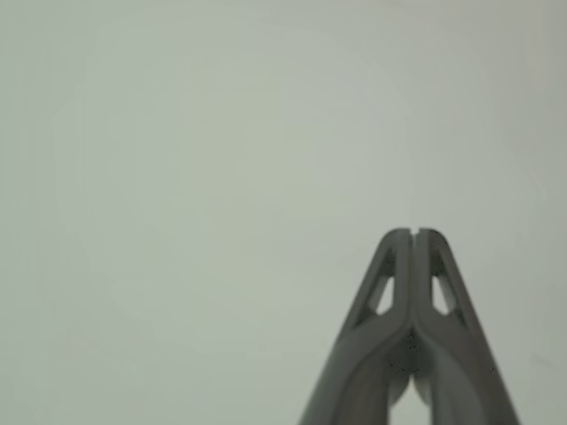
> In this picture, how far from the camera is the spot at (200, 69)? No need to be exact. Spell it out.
Twenty-four inches.
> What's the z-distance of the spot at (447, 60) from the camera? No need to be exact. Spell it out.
Twenty-one inches.
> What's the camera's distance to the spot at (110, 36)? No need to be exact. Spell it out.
Twenty-four inches.
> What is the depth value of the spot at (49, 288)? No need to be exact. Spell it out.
Thirty-one inches.
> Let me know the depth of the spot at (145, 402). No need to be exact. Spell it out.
Thirty-five inches.
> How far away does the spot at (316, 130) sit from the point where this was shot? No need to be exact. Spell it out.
Twenty-four inches.
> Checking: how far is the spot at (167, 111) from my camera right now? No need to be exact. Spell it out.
Twenty-five inches.
